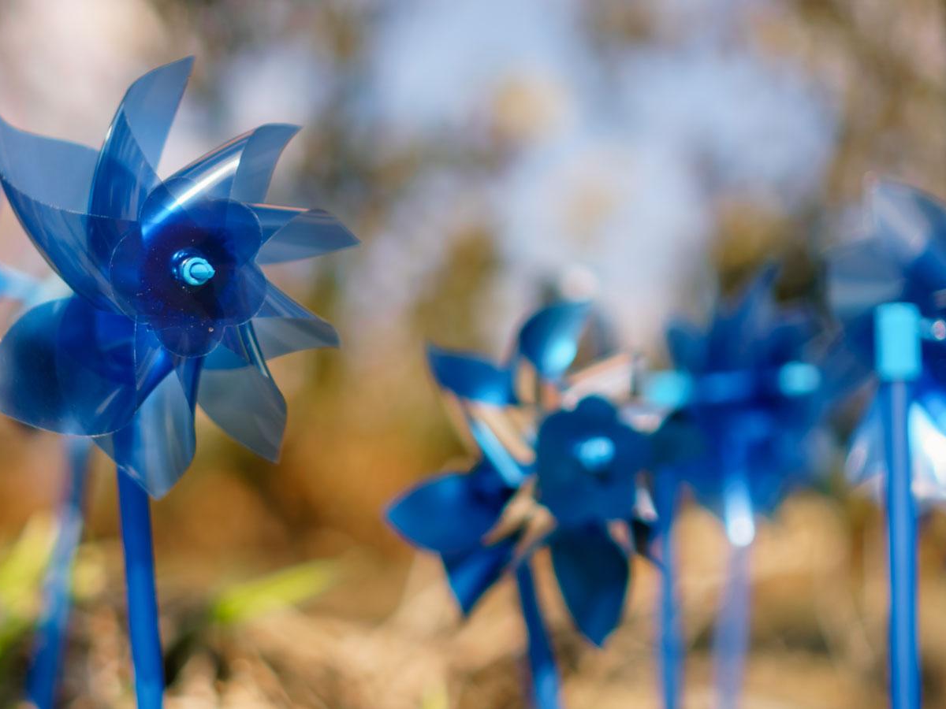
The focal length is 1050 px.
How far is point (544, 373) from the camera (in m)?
0.46
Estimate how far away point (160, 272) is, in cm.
33.2
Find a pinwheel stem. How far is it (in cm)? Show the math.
Position in the image: (141, 592)
Opposite edges: (128, 475), (152, 708)
Size in the image = sqrt((152 - 128)^2 + (708 - 475)^2) = 234 px
Real size ≈ 7.8 cm
Depth = focal length * real size / size in the image = 1050 * 7.8 / 234 = 35.0 cm
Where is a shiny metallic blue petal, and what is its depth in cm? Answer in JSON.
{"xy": [58, 206], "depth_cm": 33.0}
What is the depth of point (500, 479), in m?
0.44
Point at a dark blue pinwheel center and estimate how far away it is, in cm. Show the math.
Position in the image: (191, 271)
Opposite edges: (162, 342), (220, 200)
Size in the image = sqrt((220 - 162)^2 + (342 - 200)^2) = 153 px
Real size ≈ 4.8 cm
Depth = focal length * real size / size in the image = 1050 * 4.8 / 153 = 32.9 cm
